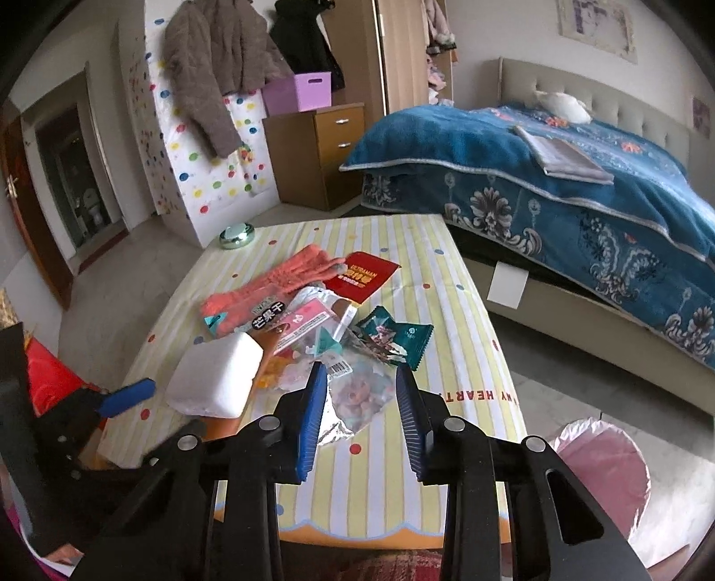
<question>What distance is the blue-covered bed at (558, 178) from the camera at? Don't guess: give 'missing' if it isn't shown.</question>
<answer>338mm</answer>
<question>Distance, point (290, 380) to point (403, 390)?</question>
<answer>157mm</answer>
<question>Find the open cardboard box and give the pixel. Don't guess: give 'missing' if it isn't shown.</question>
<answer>missing</answer>
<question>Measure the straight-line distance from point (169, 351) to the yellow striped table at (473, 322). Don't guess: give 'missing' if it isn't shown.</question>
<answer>364mm</answer>
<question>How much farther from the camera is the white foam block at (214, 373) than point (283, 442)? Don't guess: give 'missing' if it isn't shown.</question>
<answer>113mm</answer>
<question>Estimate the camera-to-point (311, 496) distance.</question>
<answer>166mm</answer>
